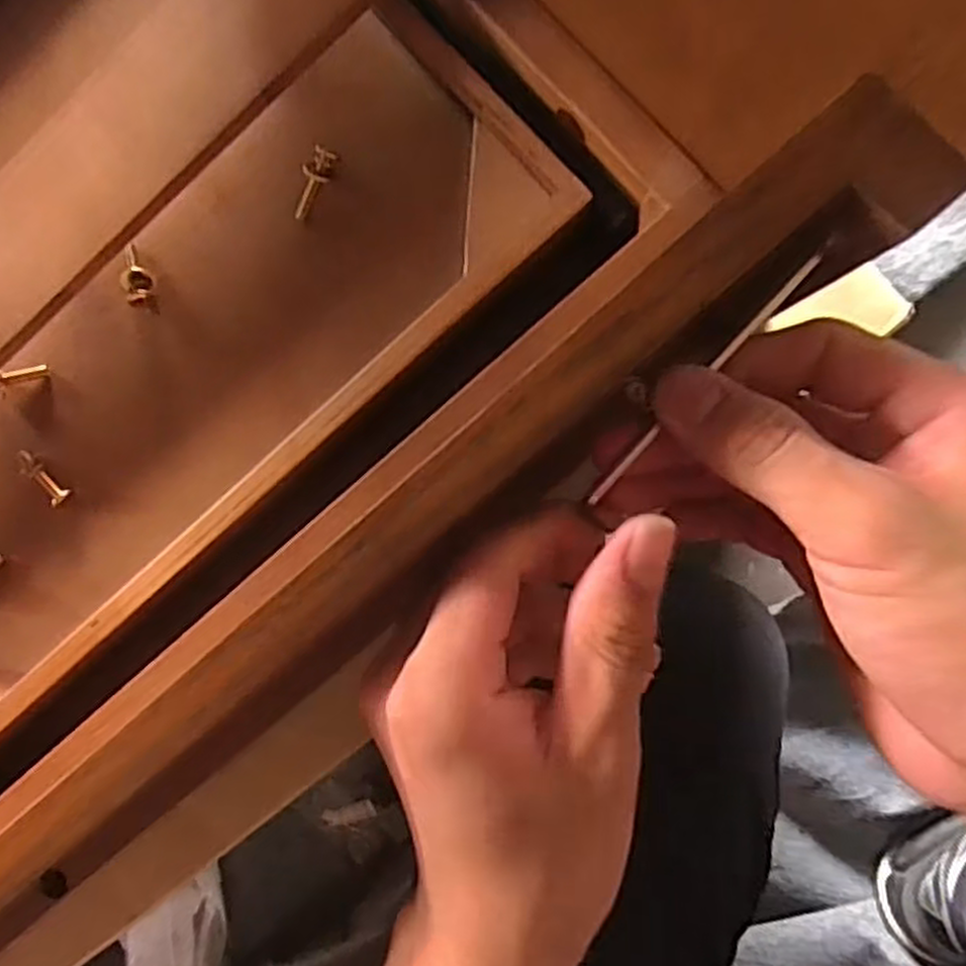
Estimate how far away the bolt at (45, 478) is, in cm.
38.3
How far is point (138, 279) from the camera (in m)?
0.37
